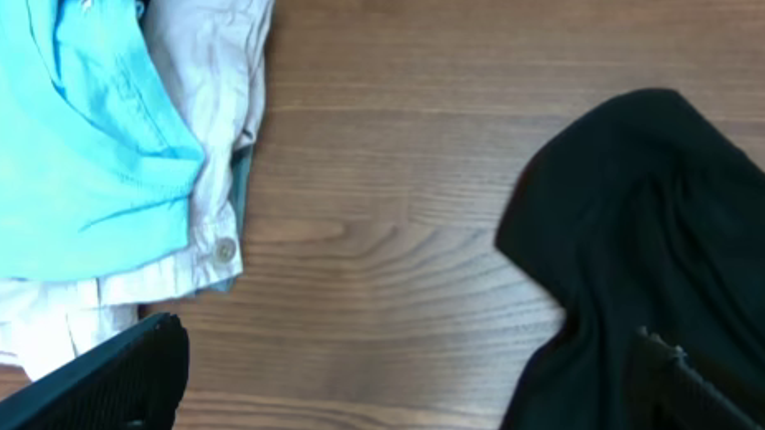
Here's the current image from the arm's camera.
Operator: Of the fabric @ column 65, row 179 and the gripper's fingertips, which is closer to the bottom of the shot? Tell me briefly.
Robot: The gripper's fingertips are nearer the bottom of the shot than the fabric @ column 65, row 179.
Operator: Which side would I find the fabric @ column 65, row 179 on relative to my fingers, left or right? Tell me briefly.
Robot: Should be left.
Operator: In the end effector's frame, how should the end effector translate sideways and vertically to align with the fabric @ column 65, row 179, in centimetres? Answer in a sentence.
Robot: Move the gripper 18.1 cm left and 6.4 cm down.
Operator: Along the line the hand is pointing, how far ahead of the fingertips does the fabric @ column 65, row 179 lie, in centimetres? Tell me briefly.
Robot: Approx. 17.5 cm.
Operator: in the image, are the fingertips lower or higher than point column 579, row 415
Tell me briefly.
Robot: In the image, the fingertips appear higher than point column 579, row 415.
